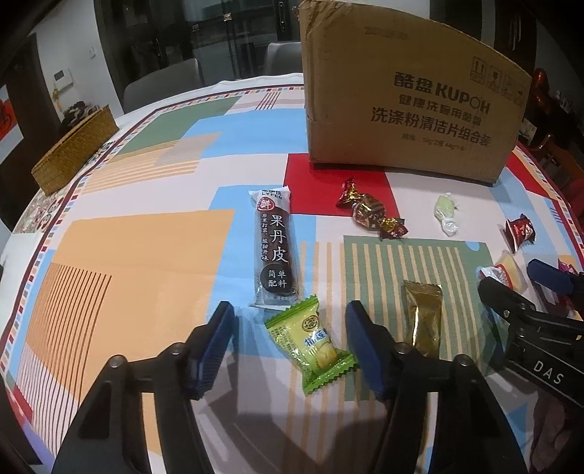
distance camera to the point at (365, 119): 0.154m
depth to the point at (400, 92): 0.128m
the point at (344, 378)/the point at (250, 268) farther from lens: The point at (250, 268)
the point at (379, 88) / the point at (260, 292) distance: 0.169m
